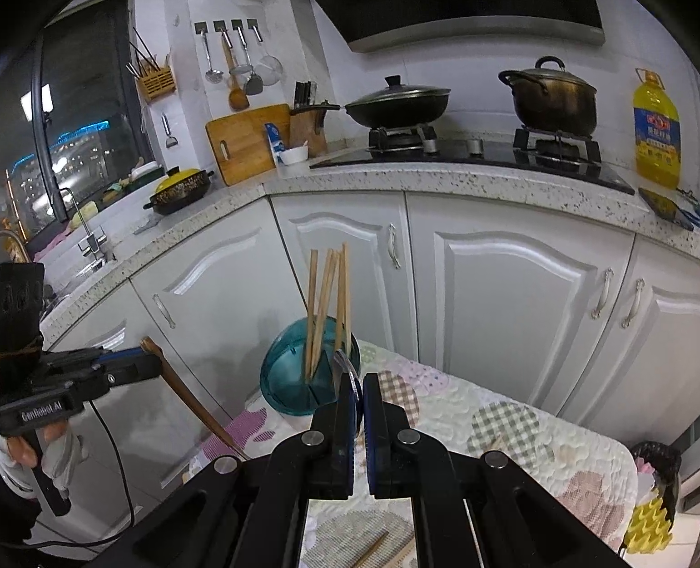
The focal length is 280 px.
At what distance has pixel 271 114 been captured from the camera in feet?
3.221

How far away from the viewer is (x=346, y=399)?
0.094 metres

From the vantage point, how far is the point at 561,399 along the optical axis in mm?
500

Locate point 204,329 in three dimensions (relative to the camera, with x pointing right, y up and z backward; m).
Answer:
(-0.416, -0.121, -0.712)

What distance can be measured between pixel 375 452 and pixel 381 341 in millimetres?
795

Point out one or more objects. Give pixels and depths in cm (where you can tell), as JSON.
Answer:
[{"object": "black bin", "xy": [654, 457]}, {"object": "patchwork quilted cloth", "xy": [522, 438], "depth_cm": 26.7}, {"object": "metal spoon", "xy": [345, 366]}]

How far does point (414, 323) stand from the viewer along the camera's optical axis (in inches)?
28.00

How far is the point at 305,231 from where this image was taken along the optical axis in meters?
0.786

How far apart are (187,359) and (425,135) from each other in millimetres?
930

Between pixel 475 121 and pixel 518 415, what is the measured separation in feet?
3.048

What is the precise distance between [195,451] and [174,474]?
130mm

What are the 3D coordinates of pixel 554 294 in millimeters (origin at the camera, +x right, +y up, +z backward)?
(378, -10, -417)

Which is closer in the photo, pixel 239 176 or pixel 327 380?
pixel 327 380

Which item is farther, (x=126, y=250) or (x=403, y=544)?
(x=126, y=250)

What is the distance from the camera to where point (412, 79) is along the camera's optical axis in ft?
2.728

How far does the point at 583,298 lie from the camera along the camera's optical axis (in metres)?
0.377

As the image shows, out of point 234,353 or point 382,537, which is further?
point 234,353

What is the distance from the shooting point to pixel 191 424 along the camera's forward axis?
27.77 inches
